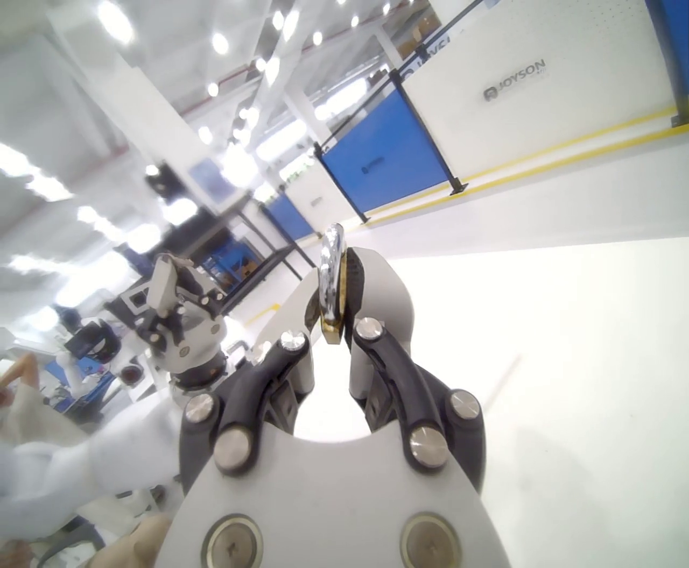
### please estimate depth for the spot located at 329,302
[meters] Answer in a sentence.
The camera is separated from the spot located at 329,302 by 0.12m.

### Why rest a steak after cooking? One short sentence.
Resting helps the meat keep its juices when it is cut.

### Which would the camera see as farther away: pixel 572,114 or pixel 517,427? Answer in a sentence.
Comparing how far pixel 572,114 and pixel 517,427 are from the camera, the farther is pixel 572,114.

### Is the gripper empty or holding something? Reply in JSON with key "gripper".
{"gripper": "holding something"}

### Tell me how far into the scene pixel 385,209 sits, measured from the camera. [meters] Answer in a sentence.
Looking through the camera, pixel 385,209 is about 3.36m away.

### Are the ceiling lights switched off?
No, they are on.

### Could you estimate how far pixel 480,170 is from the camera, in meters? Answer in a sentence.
Pixel 480,170 has a depth from the camera of 2.21m.

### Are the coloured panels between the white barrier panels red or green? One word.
Blue

